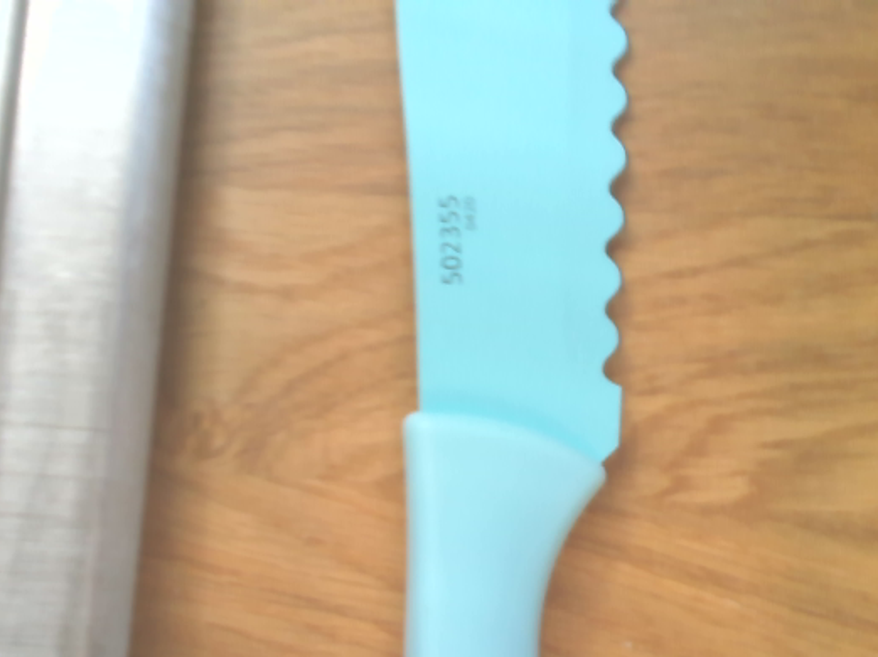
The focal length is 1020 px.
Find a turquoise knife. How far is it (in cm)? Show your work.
Location: (513, 93)
Opposite edges: (420, 404), (621, 404)
Apparent size = 621 - 420 = 201 px
Physical size ≈ 3.3 cm
Distance = focal length · physical size / apparent size = 1020 · 3.3 / 201 = 16.7 cm
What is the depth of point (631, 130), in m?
0.171
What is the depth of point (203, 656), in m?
0.169
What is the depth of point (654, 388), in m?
0.170
